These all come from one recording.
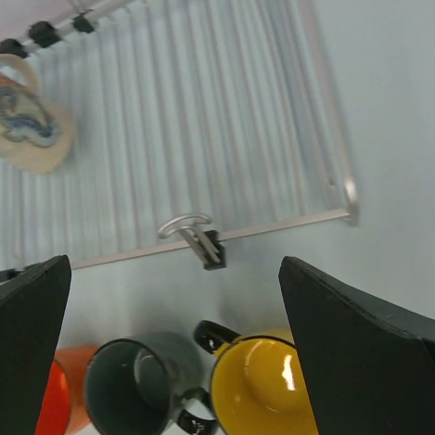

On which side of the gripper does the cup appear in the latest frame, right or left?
left
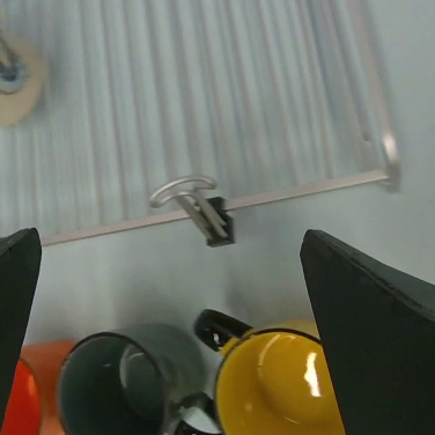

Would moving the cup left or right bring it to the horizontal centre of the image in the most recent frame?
right
